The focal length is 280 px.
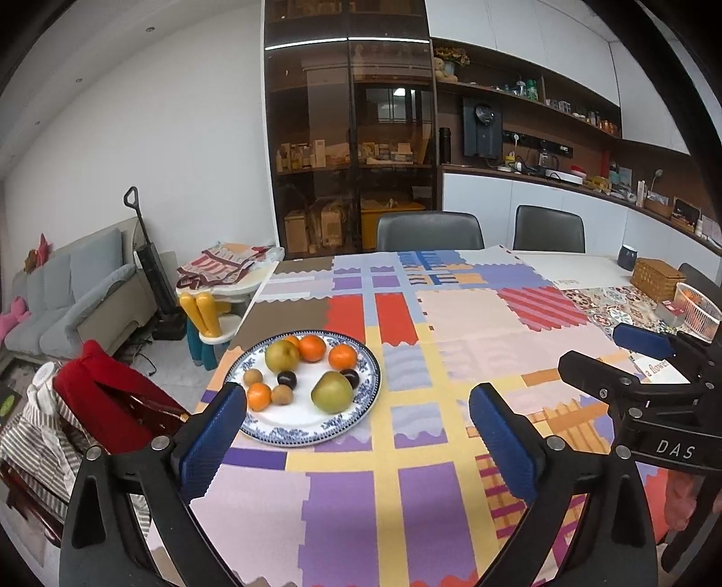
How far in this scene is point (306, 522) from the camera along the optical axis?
0.668ft

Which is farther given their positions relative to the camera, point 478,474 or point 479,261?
point 479,261

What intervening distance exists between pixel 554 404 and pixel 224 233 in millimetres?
1907

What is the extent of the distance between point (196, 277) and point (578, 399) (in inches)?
60.97

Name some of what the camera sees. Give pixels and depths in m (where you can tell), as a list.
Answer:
- blue-and-white plate [361,409]: 0.313 m
- dark mug [628,257]
- white mesh basket [697,311]
- woven box [657,275]

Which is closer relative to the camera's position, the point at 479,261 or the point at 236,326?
the point at 479,261

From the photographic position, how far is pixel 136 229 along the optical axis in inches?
57.18

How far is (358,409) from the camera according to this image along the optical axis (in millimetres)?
314

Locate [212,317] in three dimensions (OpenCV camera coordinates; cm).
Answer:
(-71.7, 4.9, 124.1)

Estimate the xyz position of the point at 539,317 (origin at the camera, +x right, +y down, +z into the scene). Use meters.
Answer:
(0.373, 0.020, 0.481)

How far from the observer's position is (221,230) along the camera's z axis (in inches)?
65.18

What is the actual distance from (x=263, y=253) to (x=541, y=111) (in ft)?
6.84

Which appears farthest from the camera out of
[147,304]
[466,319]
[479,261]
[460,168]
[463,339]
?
[147,304]

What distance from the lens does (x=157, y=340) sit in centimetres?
169.9

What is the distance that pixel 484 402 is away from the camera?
9.5 centimetres

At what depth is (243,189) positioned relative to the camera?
5.050 feet

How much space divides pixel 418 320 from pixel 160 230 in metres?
1.99

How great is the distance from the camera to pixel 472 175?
1.17 m
